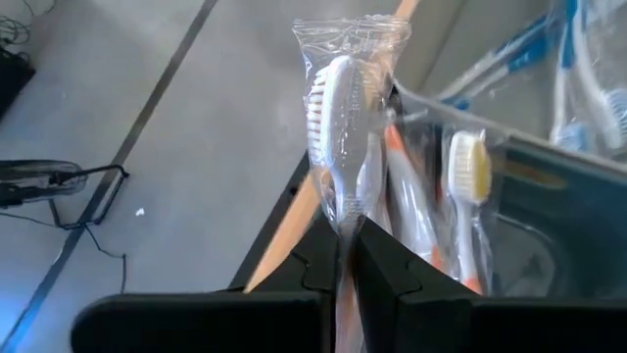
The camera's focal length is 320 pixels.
Q: Is the spot at pixel (x=558, y=21) at less than 5.2 inches from the camera?
A: No
Q: Which of the two, the spot at pixel (x=327, y=86) or the spot at pixel (x=560, y=156), is further from the camera? Reply in plain English.
A: The spot at pixel (x=560, y=156) is further.
Q: Is the wrapped toothbrush at pixel (x=337, y=147) nearer than 2 inches to the camera or not?
A: No
Q: How much deeper does the spot at pixel (x=229, y=270) sit in the image than the spot at pixel (x=546, y=37), in inches? Reply in plain English.
A: by 39.2 inches
Q: Please identify which of the spot at pixel (x=458, y=68) and the spot at pixel (x=124, y=225) is nearest the camera. Reply in plain English.
A: The spot at pixel (x=458, y=68) is in front.
